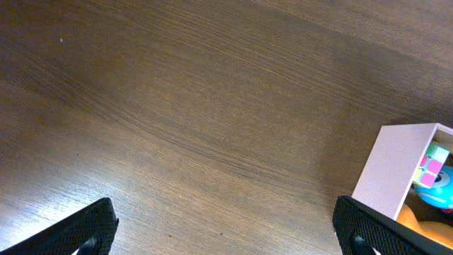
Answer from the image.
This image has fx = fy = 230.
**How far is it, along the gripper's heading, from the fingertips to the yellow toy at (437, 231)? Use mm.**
Roughly 145 millimeters.

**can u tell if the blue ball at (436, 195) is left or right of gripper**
That's right.

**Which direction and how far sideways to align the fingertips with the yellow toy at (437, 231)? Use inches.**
Just about 11 inches to the right.

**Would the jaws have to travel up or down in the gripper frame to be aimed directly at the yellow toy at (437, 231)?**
You'd move down.

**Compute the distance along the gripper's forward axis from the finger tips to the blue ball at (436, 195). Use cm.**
Around 17 centimeters to go.

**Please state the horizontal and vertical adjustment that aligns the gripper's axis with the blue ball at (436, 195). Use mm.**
You'd move 283 millimeters to the right and 145 millimeters down.

